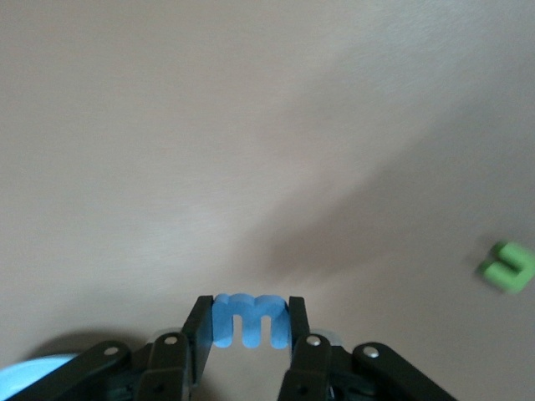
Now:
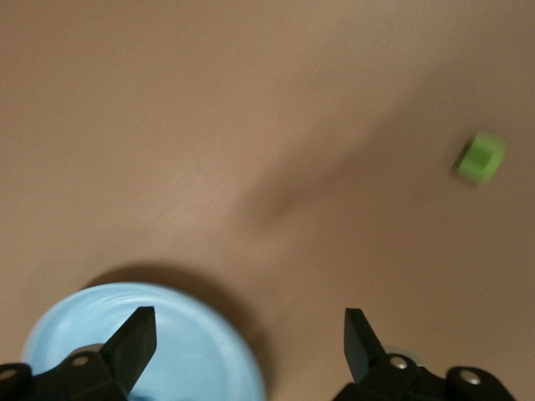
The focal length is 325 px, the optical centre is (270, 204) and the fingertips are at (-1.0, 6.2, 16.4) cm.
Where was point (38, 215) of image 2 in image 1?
out of view
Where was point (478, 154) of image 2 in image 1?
[507, 262]
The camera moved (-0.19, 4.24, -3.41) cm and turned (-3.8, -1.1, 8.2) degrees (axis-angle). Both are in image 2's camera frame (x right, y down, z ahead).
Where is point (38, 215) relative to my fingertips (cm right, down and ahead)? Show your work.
In image 1: out of view, so can't triangulate
Estimated depth ~ 26.5 cm
Right of the camera ~ -19.1 cm
Down from the camera ~ 0.9 cm
From the fingertips = (right, down, depth) - fingertips = (-19.1, 0.9, 26.5) - (-1.0, 6.2, 16.4) = (-18.1, -5.3, 10.1) cm
Between the fingers? no
